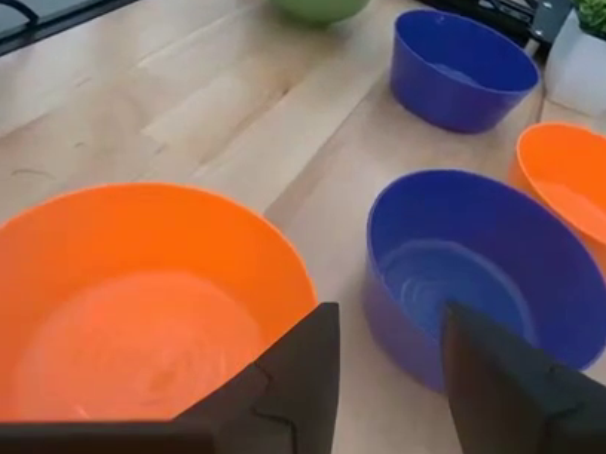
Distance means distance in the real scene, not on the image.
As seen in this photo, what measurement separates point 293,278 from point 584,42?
0.36 meters

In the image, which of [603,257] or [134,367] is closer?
[134,367]

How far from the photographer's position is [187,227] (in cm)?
20.8

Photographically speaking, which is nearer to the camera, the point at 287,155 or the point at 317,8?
the point at 287,155

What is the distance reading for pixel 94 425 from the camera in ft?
0.12

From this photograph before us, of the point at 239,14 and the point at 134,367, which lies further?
the point at 239,14

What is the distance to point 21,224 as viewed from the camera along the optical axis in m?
0.18

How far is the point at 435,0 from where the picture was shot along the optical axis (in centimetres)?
52.4

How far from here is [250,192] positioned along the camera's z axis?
274 mm

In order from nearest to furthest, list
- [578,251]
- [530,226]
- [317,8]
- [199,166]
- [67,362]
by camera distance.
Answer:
[67,362] → [578,251] → [530,226] → [199,166] → [317,8]

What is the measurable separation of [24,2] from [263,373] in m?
0.38

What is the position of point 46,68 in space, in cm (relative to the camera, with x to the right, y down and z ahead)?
(-15.6, -9.7, 31.4)

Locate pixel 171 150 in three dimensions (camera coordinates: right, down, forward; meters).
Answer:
(-0.074, -0.043, 0.286)

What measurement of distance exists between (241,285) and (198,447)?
0.18 m

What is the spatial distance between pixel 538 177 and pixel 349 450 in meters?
0.24

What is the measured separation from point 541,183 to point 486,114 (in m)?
0.07

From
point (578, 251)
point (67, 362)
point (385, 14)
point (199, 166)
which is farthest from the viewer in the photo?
point (385, 14)

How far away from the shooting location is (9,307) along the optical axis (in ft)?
0.59

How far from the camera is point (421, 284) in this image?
25.1 cm

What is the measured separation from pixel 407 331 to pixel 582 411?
0.14 metres

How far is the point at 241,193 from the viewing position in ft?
0.89

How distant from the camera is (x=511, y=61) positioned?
386 mm

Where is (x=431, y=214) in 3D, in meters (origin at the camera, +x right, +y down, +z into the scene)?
(0.071, -0.007, 0.260)
